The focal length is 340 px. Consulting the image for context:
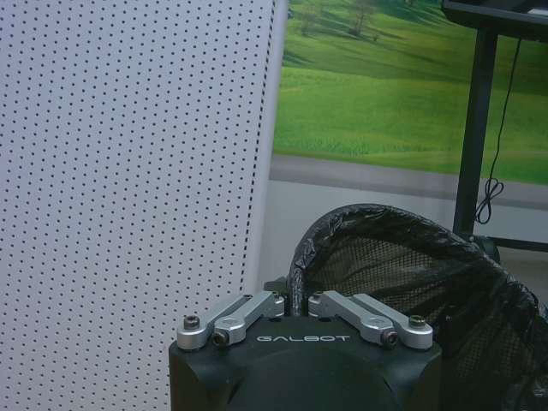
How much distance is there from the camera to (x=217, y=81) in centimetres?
55.0

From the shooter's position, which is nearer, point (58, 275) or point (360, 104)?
point (58, 275)

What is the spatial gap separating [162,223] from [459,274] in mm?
437

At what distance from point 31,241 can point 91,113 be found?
22.9 cm

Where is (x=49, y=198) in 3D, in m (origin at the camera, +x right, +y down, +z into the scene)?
(-0.366, -0.019, 0.536)

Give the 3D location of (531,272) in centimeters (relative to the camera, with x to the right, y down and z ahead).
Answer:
(87.1, 21.5, 113.2)

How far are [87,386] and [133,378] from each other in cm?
7.5

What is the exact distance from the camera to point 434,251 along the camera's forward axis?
0.902 ft

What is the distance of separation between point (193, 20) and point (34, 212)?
0.41 meters

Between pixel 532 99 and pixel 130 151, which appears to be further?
pixel 532 99

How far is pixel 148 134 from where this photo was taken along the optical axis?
545mm

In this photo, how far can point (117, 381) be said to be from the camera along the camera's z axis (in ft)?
1.80

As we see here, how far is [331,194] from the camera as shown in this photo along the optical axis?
109.2 cm

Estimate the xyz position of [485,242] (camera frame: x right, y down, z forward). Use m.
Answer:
(0.550, 0.087, 0.875)

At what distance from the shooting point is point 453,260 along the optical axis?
0.27 metres

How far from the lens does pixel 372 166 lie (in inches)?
43.17

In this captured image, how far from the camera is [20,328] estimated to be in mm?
538

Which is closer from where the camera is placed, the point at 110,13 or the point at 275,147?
the point at 110,13

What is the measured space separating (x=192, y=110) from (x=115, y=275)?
299 millimetres

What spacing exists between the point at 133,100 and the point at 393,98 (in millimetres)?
850

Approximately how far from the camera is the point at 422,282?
0.28 metres
